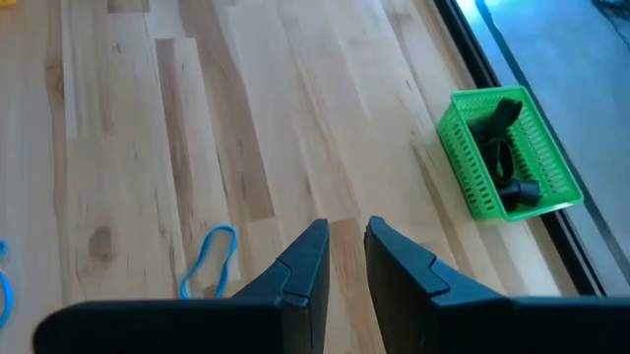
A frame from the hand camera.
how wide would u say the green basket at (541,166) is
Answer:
roughly 11.8 cm
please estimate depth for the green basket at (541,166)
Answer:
roughly 37.8 cm
